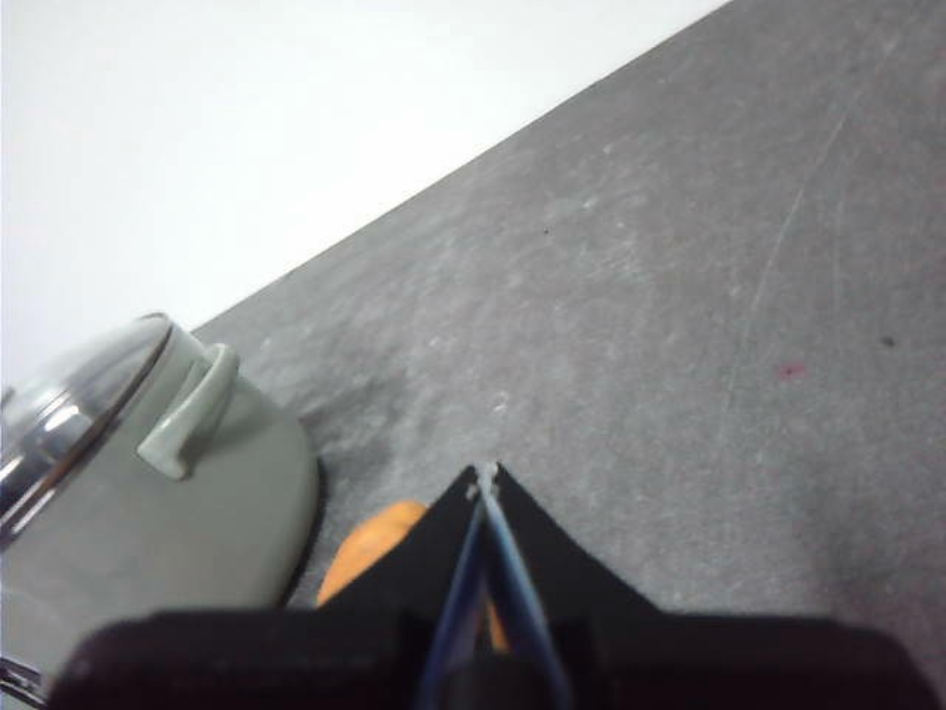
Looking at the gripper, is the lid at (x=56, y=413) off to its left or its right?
Left.

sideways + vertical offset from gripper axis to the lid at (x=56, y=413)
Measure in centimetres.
28 centimetres left and 12 centimetres down.

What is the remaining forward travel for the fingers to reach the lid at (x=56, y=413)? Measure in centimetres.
28 centimetres.

